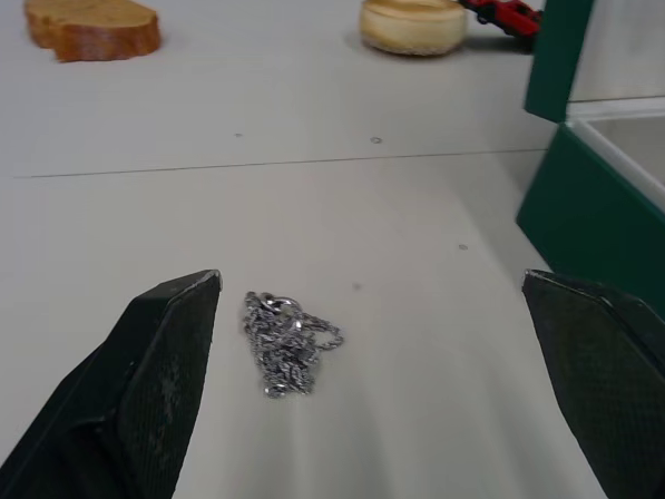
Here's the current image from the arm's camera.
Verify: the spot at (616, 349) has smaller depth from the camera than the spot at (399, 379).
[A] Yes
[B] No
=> A
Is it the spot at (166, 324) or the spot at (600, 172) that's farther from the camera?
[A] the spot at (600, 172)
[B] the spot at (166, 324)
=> A
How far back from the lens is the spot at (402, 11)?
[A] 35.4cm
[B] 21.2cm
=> A
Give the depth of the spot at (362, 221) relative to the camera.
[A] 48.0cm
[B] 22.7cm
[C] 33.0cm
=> B
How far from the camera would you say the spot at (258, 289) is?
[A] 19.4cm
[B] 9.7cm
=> A
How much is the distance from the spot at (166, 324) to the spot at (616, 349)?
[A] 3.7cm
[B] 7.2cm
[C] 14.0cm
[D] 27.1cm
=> B
